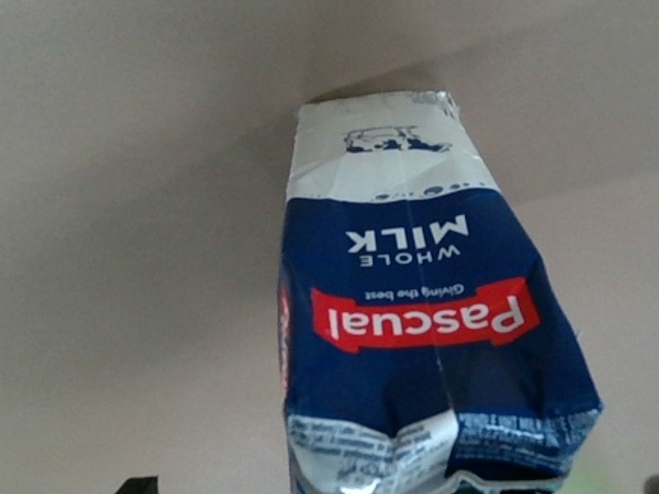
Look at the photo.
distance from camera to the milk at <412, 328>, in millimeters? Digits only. 137
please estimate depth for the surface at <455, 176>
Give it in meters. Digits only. 0.188
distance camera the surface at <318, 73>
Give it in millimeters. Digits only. 277
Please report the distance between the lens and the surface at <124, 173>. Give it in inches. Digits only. 12.5
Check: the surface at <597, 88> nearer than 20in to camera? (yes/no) Yes.
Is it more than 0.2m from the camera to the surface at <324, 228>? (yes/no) No.
